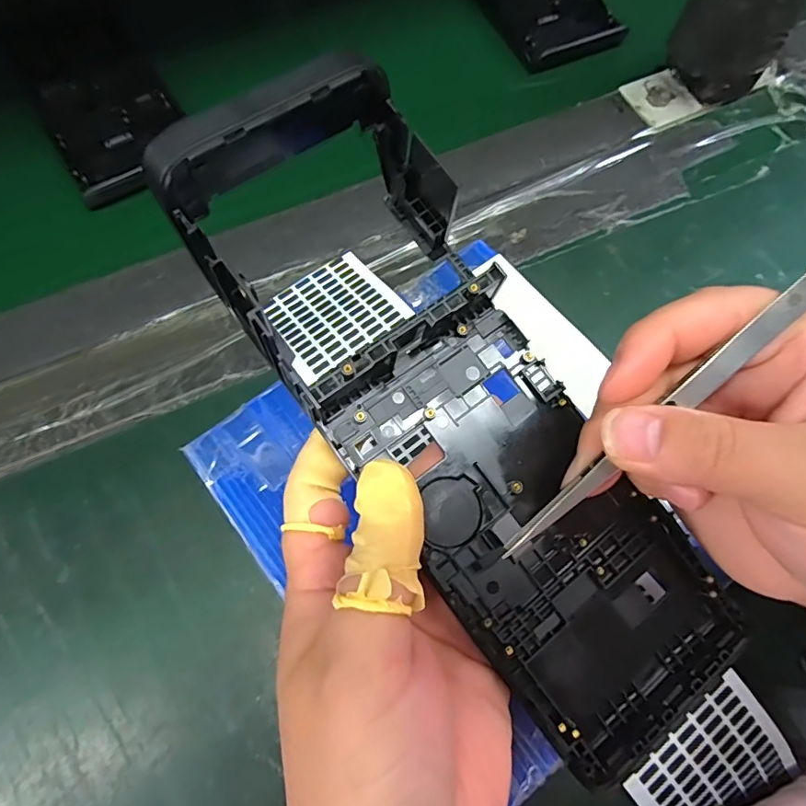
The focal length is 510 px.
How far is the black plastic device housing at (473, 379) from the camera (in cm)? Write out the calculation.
Endpoints: (243, 92), (662, 740)
Actual size ≈ 24.3 cm
Size in the image = √((662 − 243)² + (740 − 92)²) = 772 px
Distance from the camera = focal length × actual size ÷ size in the image = 510 × 24.3 ÷ 772 = 16.1 cm
